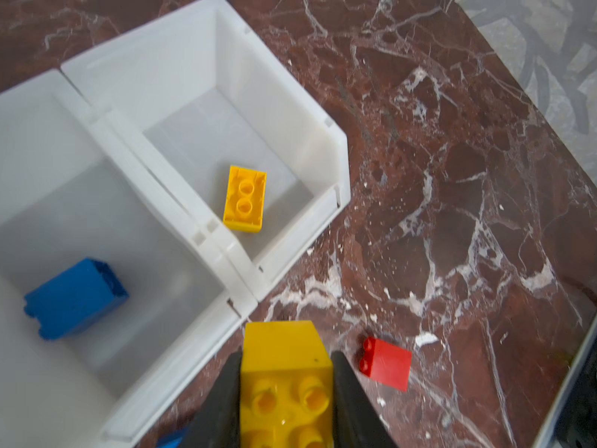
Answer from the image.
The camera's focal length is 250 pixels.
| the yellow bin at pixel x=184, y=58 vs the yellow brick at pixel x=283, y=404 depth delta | 111 millimetres |
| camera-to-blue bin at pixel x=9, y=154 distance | 144 millimetres |
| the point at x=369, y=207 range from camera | 278 millimetres |
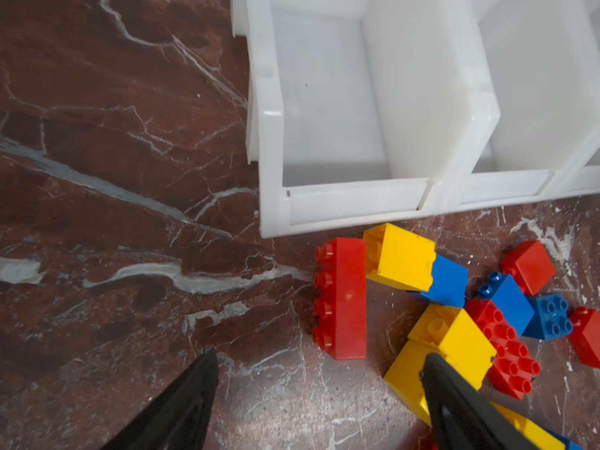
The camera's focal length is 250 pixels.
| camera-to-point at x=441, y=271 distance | 181 millimetres |
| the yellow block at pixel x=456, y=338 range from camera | 156 millimetres |
